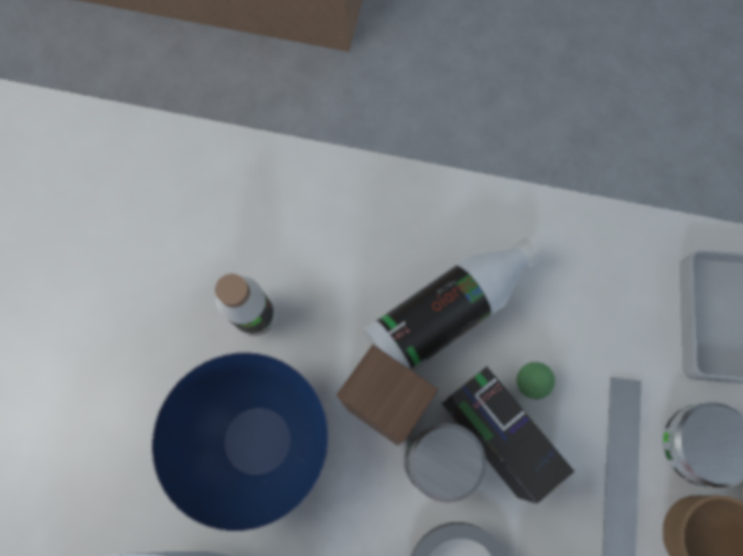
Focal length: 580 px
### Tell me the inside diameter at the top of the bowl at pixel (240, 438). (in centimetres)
16

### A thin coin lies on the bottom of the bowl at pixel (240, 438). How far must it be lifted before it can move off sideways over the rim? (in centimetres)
8

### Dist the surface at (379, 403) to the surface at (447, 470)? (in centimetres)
9

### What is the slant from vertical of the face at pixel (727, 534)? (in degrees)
90

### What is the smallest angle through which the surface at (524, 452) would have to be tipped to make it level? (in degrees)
0

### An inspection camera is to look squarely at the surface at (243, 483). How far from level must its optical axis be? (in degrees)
50

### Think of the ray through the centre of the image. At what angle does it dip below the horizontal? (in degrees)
73

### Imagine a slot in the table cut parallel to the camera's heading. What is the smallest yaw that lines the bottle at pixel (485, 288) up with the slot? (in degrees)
58

